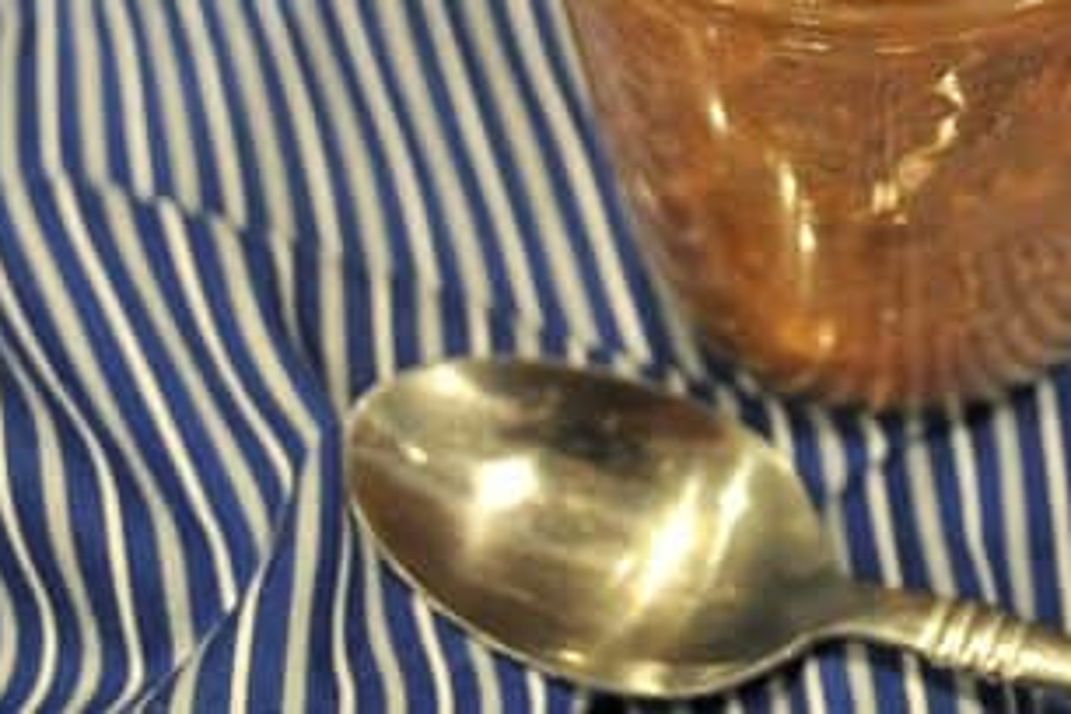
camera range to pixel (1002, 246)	39.9 cm.
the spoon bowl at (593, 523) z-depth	40.9 cm.
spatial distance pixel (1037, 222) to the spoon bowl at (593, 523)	6.6 cm.
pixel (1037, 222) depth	39.6 cm.
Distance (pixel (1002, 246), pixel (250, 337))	10.1 cm.
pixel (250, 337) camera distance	43.2 cm.
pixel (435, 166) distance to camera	45.7 cm.
